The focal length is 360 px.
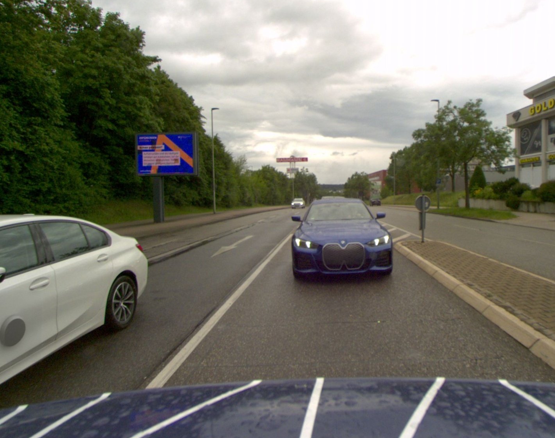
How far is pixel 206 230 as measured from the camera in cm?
1967

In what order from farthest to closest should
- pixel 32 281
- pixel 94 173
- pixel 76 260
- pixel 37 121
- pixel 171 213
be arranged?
1. pixel 171 213
2. pixel 94 173
3. pixel 37 121
4. pixel 76 260
5. pixel 32 281

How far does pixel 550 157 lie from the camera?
3206 centimetres

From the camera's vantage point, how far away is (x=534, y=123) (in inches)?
1365

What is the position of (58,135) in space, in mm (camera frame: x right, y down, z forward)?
(-11801, -4636, 21020)

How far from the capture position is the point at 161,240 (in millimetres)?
16078

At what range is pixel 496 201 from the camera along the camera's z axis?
3277 cm

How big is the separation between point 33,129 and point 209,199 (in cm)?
2764

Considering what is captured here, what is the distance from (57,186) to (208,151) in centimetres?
2239

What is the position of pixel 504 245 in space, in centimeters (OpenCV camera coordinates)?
(701, 84, 1021)

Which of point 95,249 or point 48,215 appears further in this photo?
point 48,215

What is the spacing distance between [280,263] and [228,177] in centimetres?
4275

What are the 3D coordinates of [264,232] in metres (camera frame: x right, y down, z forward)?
(-0.48, 0.60, 17.31)

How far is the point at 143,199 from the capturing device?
3398 cm

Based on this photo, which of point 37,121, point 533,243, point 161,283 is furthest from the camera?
point 37,121

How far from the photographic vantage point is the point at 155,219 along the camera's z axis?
28087mm

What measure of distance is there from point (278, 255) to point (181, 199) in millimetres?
30697

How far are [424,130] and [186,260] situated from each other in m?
24.4

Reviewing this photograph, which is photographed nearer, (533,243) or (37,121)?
(533,243)

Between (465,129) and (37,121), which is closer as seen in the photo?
(37,121)

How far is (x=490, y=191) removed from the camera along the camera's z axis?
114ft

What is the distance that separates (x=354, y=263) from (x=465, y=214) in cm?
2151

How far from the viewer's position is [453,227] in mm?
15949
